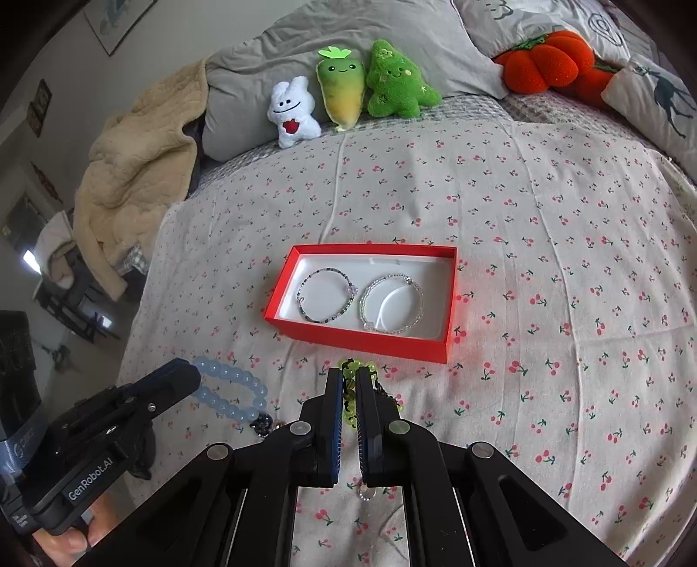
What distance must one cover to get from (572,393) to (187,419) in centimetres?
43.3

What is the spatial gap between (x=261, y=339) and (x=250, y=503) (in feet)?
0.898

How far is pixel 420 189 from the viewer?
0.328 metres

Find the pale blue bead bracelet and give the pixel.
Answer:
[233,392]

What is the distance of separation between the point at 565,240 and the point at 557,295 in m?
0.085

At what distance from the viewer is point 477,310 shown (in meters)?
0.243

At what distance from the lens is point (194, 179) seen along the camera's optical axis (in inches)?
27.38

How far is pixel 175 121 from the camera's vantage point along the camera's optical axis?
21.77 inches

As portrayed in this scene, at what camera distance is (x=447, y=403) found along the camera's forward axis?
207 millimetres

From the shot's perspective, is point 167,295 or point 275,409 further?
point 167,295

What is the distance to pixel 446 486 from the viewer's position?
0.170ft

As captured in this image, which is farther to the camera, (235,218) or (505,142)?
(235,218)

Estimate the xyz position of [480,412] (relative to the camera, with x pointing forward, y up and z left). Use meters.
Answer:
(0.192, -0.087, -0.108)

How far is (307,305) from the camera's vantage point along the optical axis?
273mm

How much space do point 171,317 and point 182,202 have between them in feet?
1.385

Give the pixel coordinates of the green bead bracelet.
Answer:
(355, 364)

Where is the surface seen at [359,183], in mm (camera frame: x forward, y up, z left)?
(378, 187, -14)

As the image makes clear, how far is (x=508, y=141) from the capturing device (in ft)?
1.009

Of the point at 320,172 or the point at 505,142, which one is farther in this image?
the point at 320,172
